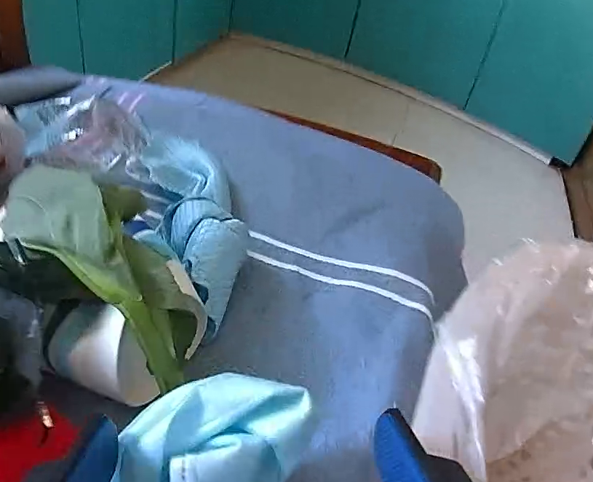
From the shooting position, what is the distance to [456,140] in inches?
51.95

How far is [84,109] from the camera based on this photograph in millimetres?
234

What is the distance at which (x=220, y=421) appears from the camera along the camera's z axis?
0.339ft

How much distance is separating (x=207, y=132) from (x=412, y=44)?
4.124ft

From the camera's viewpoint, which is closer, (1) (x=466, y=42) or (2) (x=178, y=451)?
(2) (x=178, y=451)

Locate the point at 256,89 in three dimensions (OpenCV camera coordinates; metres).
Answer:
(-0.109, -0.451, 1.273)

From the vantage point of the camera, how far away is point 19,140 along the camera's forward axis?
0.753ft

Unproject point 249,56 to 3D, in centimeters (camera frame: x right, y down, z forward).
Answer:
(-14.6, -63.6, 143.7)

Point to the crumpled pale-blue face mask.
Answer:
[205,471]

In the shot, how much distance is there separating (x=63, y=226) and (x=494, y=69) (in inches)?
57.07

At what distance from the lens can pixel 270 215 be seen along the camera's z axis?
9.73 inches

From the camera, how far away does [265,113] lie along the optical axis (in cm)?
31.6

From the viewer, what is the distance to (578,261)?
0.208 meters

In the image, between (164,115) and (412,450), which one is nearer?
(412,450)

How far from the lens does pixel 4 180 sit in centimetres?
23.2

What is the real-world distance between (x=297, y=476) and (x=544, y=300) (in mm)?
150

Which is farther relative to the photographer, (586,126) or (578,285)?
(586,126)

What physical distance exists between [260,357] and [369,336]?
0.050 metres
